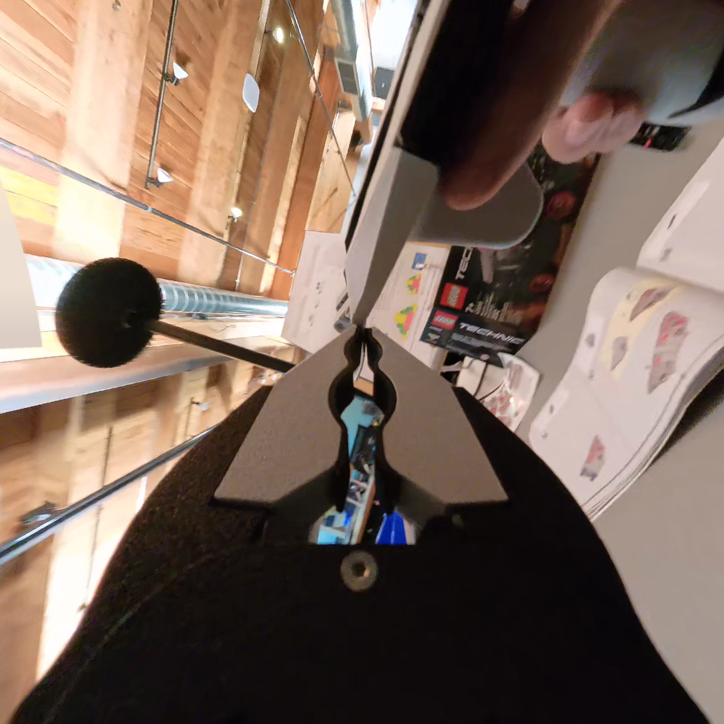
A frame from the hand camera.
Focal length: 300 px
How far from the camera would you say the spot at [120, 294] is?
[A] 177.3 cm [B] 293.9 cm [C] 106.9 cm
C

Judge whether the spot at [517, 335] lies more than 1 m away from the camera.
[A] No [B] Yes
A

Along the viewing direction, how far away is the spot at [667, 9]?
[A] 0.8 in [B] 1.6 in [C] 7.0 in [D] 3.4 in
D

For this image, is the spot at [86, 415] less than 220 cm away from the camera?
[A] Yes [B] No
B

